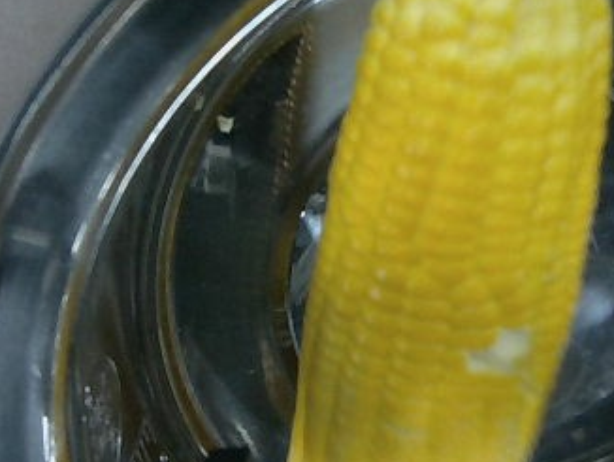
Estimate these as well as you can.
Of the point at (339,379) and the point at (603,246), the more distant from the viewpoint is the point at (603,246).
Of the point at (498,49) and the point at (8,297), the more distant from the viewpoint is the point at (8,297).
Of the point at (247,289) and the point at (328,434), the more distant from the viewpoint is the point at (247,289).
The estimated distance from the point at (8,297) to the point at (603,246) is 16.8cm.
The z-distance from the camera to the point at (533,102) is 13.2cm.
